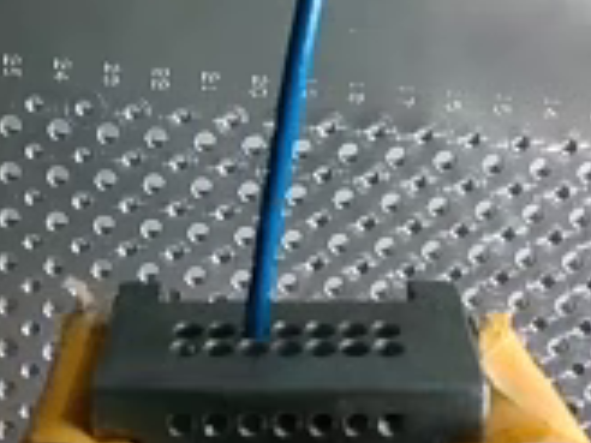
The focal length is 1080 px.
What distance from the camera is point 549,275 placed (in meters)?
0.470

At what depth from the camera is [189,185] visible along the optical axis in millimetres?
451

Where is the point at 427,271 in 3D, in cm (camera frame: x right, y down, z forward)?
(5.6, 2.2, 46.7)

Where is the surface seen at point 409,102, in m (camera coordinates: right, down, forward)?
(0.046, -0.049, 0.443)

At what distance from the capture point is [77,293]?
462 millimetres

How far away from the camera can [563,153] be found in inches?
17.81

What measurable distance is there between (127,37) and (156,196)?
6.7cm

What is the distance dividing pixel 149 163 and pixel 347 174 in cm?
8.3

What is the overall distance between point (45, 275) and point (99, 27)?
0.110 metres

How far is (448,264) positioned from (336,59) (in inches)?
4.00

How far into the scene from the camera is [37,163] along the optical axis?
1.462 feet

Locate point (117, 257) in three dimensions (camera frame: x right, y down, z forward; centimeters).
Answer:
(-7.6, 1.5, 46.0)

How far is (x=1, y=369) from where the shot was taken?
47.5cm

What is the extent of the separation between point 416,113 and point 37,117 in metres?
0.155

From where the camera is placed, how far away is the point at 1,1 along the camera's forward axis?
42.4 cm

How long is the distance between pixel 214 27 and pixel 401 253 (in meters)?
0.125

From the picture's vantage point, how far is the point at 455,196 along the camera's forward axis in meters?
0.456

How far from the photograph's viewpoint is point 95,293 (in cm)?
46.4
